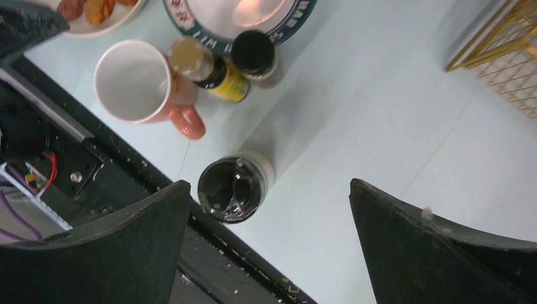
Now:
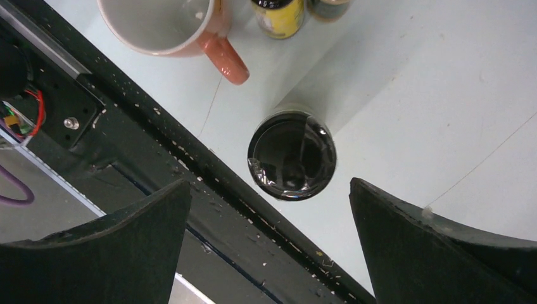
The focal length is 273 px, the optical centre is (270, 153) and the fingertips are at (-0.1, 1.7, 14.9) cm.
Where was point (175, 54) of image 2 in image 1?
[149, 122]
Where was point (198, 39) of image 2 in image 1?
[162, 110]
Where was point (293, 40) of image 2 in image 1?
[243, 103]
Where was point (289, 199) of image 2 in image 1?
[230, 222]
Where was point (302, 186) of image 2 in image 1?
[236, 210]
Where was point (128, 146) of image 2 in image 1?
[120, 193]
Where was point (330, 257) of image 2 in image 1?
[294, 283]
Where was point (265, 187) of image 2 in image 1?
[212, 214]
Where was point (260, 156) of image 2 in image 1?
[206, 191]
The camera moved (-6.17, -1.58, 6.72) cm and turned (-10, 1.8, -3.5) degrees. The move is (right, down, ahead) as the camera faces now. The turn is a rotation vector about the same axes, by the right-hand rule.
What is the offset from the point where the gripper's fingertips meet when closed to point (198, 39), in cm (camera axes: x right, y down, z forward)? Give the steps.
In image 1: (162, 110)
Lens distortion: small
With the camera's turn undone = (162, 110) rotated by (10, -1.8, 3.5) degrees = (151, 51)
Shift in x = 151 - 198 = -47 px
Pixels from centre = 151 - 270 = -119 px
Depth = (focal length * move right - pixels from centre * move ahead) / shift = (273 * (-6.17) - (-119) * 6.72) / (-47) = (-1684.41 - (-799.68)) / (-47) = -884.73 / (-47) = 18.8 cm
Right of the camera = (x - centre x) * depth / focal length = (198 - 270) * 18.8 / 273 = -5.0 cm
Down from the camera = (y - centre y) * depth / focal length = (39 - 153) * 18.8 / 273 = -7.9 cm
Offset = (right, down, depth) - fingertips = (-5.0, -7.9, 18.8) - (-0.1, 1.7, 14.9) = (-4.9, -9.6, 3.9) cm
Is that point where the fingertips would close? no
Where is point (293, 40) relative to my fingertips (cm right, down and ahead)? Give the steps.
In image 1: (243, 103)
Lens distortion: small
With the camera's turn undone = (243, 103) rotated by (10, -1.8, 3.5) degrees = (238, 49)
Shift in x = 238 - 293 = -55 px
Pixels from centre = 238 - 270 = -32 px
Depth = (focal length * move right - pixels from centre * move ahead) / shift = (273 * (-6.17) - (-32) * 6.72) / (-55) = (-1684.41 - (-215.04)) / (-55) = -1469.37 / (-55) = 26.7 cm
Right of the camera = (x - centre x) * depth / focal length = (293 - 270) * 26.7 / 273 = 2.2 cm
Down from the camera = (y - centre y) * depth / focal length = (40 - 153) * 26.7 / 273 = -11.1 cm
Offset = (right, down, depth) - fingertips = (2.2, -11.1, 26.7) - (-0.1, 1.7, 14.9) = (2.3, -12.8, 11.8) cm
Is that point where the fingertips would close? no
